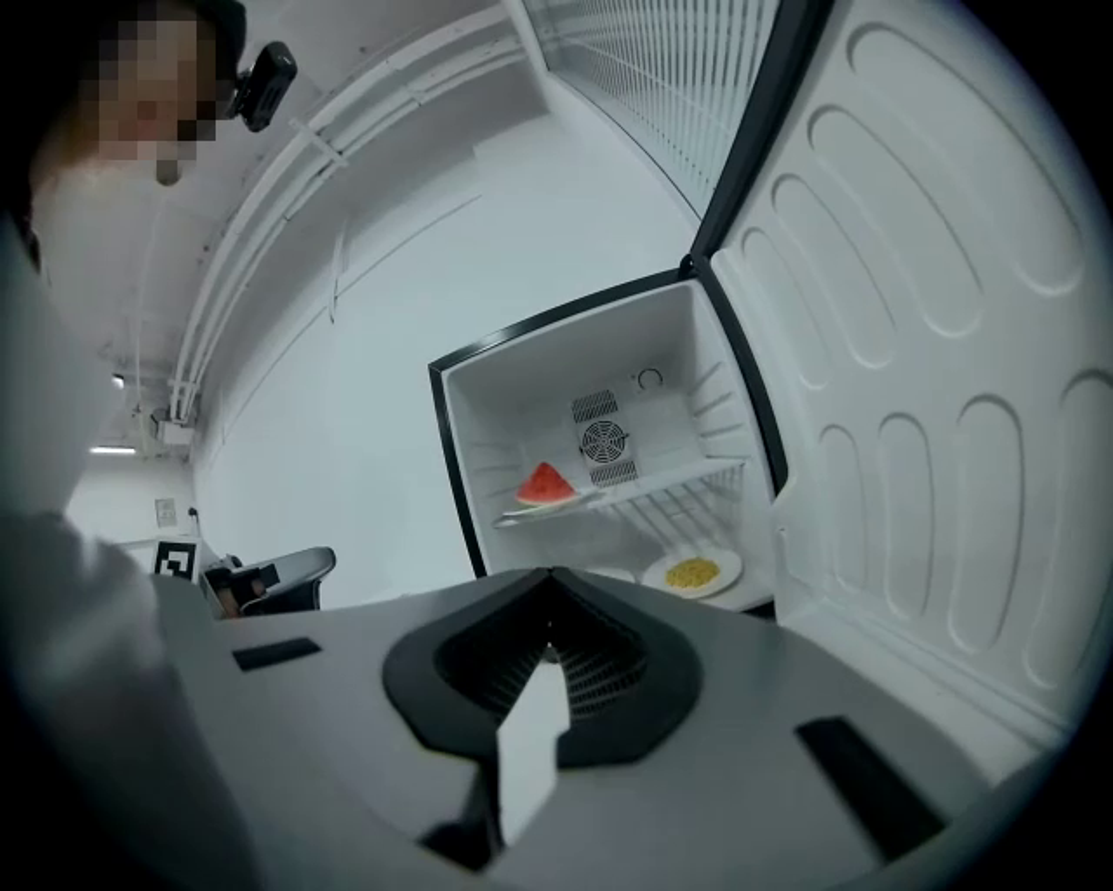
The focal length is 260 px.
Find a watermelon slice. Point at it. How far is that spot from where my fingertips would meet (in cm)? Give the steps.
Where the fingertips would meet: pixel (540, 567), depth ≈ 10.7 cm
Watermelon slice: pixel (546, 488), depth ≈ 38.5 cm
Forward = object depth - fingertip depth = 38.5 - 10.7 = 27.8 cm
Right of the fingertips ≈ -0.7 cm
Down from the fingertips ≈ 1.3 cm
Total distance = sqrt(forward^2 + right^2 + down^2) = sqrt(27.8^2 + (-0.7)^2 + 1.3^2) = 27.8 cm
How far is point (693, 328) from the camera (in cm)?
32.5
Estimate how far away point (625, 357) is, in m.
0.432
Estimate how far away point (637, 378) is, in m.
0.495
